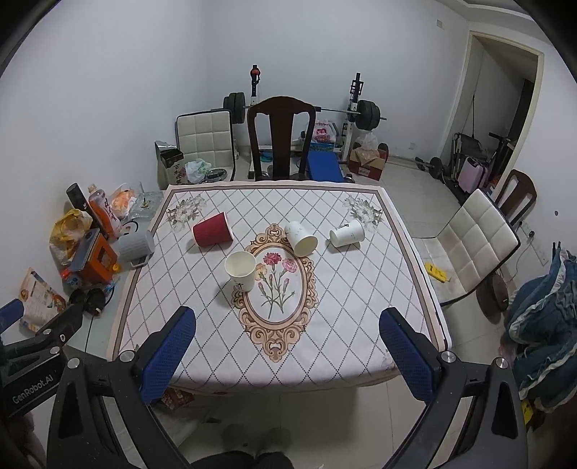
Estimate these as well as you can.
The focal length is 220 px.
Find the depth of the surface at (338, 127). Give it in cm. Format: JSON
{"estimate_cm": 225.6}
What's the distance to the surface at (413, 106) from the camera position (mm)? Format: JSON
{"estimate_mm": 1989}
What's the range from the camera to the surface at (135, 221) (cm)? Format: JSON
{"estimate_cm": 70.0}
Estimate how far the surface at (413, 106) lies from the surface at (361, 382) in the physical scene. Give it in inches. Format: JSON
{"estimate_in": 113.4}
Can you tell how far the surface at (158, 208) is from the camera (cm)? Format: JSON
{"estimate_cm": 73.9}
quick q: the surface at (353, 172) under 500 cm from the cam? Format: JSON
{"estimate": true}
